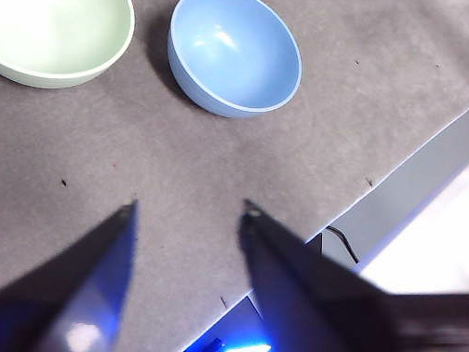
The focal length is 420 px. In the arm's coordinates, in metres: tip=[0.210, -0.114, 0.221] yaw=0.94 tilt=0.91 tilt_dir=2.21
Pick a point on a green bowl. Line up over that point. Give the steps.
Green bowl: pixel (41, 8)
Going straight down, the gripper lands at: (85, 308)
Gap right in the picture ≈ -0.068 m
Gap up in the picture ≈ 0.246 m
Picture right, in the arm's axes = (cos(yaw), sin(yaw)) = (cos(0.94), sin(0.94)) = (0.590, 0.808)
Picture up, in the arm's axes = (-sin(yaw), cos(yaw)) = (-0.808, 0.590)
Move = gap right · picture right + gap up · picture up = -0.068 · (0.590, 0.808) + 0.246 · (-0.808, 0.590) = (-0.239, 0.090) m
Goal = tip + move = (0.210, -0.114) + (-0.239, 0.090) = (-0.029, -0.024) m
Distance to move = √((-0.239)² + 0.090²) = 0.255 m
Lined up already (within 0.02 m)? 0.255 ≥ 0.02, so no
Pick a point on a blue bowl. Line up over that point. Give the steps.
Blue bowl: pixel (235, 48)
Going straight down, the gripper lands at: (85, 308)
Gap right in the picture ≈ 0.128 m
Gap up in the picture ≈ 0.257 m
Picture right, in the arm's axes = (cos(yaw), sin(yaw)) = (cos(0.94), sin(0.94)) = (0.590, 0.808)
Picture up, in the arm's axes = (-sin(yaw), cos(yaw)) = (-0.808, 0.590)
Move = gap right · picture right + gap up · picture up = 0.128 · (0.590, 0.808) + 0.257 · (-0.808, 0.590) = (-0.132, 0.255) m
Goal = tip + move = (0.210, -0.114) + (-0.132, 0.255) = (0.078, 0.141) m
Distance to move = √((-0.132)² + 0.255²) = 0.287 m
Lined up already (within 0.02 m)? 0.287 ≥ 0.02, so no
